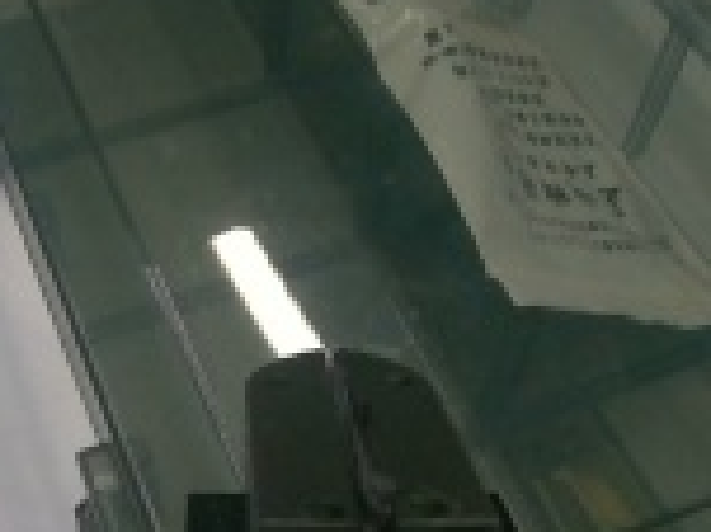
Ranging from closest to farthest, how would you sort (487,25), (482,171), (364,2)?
1. (482,171)
2. (364,2)
3. (487,25)

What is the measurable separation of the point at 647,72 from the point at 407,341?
2.99 inches

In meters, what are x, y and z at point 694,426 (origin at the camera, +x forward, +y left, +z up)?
(0.196, -0.062, -0.030)

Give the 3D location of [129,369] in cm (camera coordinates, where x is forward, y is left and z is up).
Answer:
(13.6, 3.1, -1.4)

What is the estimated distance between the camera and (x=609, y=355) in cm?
20.3

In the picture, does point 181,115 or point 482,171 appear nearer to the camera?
point 482,171

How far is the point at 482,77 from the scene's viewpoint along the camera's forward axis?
0.21 meters

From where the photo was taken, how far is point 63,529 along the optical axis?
0.17 m

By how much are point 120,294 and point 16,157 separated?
0.103 feet

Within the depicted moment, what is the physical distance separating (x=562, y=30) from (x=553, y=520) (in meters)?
0.12

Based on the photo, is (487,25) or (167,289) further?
(487,25)

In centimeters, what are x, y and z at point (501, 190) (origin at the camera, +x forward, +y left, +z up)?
(17.9, -2.4, 1.2)

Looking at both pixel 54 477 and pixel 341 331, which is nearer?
pixel 54 477

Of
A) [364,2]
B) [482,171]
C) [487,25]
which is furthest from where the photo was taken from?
[487,25]

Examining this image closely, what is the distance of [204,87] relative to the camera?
238 millimetres

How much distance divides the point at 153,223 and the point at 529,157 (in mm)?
77

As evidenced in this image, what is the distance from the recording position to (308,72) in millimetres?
224

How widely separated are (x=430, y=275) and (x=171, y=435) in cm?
8.9

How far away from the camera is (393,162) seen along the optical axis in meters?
0.20

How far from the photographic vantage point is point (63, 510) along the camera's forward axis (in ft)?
0.57

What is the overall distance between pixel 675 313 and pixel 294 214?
0.08m

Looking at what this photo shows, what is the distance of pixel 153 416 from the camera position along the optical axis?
0.434 ft

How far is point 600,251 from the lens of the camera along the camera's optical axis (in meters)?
0.19
